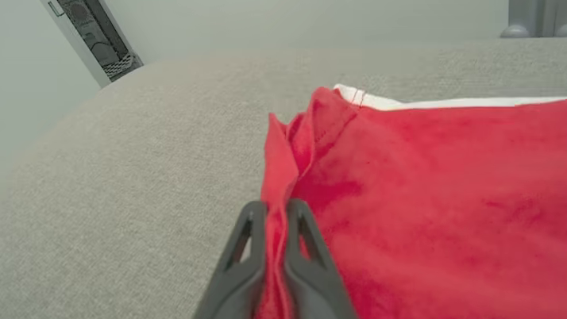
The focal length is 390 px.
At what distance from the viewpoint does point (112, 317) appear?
21.8 cm

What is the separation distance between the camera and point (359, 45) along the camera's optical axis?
73.1 cm

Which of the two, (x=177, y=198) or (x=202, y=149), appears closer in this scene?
(x=177, y=198)

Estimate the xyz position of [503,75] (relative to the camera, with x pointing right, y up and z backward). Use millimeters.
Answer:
(152, 58, -283)

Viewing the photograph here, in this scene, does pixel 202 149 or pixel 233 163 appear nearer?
pixel 233 163

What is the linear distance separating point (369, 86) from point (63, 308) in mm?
272

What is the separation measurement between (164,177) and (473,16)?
51.9 cm

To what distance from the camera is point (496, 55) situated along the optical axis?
1.025ft

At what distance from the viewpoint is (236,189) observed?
0.266 metres

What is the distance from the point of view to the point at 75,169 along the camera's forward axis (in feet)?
1.228

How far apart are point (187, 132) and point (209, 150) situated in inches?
1.93

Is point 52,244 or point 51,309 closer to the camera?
point 51,309

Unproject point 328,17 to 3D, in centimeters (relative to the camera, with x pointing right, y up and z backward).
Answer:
(8.0, 25.5, -72.9)

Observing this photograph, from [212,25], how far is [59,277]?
0.750 meters

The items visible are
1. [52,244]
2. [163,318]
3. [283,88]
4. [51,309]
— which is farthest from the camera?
[283,88]

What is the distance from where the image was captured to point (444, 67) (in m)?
0.316

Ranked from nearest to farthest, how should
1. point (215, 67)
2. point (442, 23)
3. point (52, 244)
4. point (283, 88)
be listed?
point (52, 244), point (283, 88), point (215, 67), point (442, 23)

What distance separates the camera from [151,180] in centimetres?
31.1

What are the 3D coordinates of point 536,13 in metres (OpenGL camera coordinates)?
(0.339, 0.197, -0.551)

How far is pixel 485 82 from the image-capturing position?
28.0 centimetres

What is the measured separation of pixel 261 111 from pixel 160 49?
84.0 cm

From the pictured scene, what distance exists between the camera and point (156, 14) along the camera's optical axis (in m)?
0.987

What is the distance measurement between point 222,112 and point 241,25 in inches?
21.84
